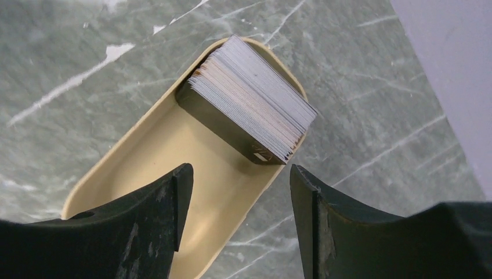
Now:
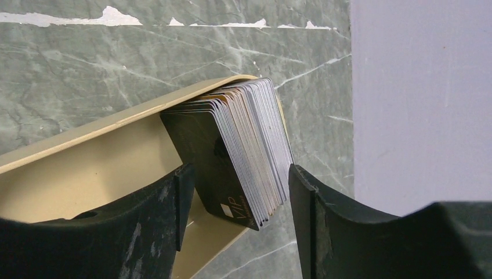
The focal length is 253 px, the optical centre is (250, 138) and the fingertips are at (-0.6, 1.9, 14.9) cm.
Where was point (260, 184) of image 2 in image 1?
[268, 125]
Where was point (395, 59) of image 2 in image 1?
out of view
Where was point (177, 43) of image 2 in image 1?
[167, 43]
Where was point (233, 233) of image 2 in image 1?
[270, 174]
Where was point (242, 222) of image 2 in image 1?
[274, 162]
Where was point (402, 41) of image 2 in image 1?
out of view
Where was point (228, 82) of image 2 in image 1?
[205, 56]
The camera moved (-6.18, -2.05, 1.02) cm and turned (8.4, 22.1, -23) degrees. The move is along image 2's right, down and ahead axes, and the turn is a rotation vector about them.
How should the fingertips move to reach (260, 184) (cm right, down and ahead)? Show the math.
In image 1: (268, 125)
Lens distortion: small
With the camera's turn undone = (268, 125) rotated by (-8.4, -22.1, 23) degrees = (166, 150)
Parallax in x = 166 - 260 = -94 px
Pixels from centre = 166 - 250 = -84 px
Depth = (focal length · move right - pixels from centre · move ahead) / parallax = (253 · (-6.18) - (-84) · 1.02) / (-94) = (-1563.54 - (-85.68)) / (-94) = -1477.86 / (-94) = 15.7 cm
Right of the camera = (x - centre x) · depth / focal length = (260 - 250) · 15.7 / 253 = 0.6 cm
Down from the camera = (y - centre y) · depth / focal length = (184 - 138) · 15.7 / 253 = 2.9 cm
Offset = (right, down, depth) - fingertips = (0.6, 2.9, 15.7) - (-0.6, 1.9, 14.9) = (1.2, 1.0, 0.8) cm
Would the fingertips close on that exact spot? maybe
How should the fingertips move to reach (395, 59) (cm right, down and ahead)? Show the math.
In image 1: out of view, so can't triangulate
Estimated depth ≈ 30.4 cm
Right of the camera ≈ 17.6 cm
Down from the camera ≈ -9.6 cm
Offset = (right, down, depth) - fingertips = (17.6, -9.6, 30.4) - (-0.6, 1.9, 14.9) = (18.2, -11.5, 15.5) cm
Would the fingertips close on that exact spot? no
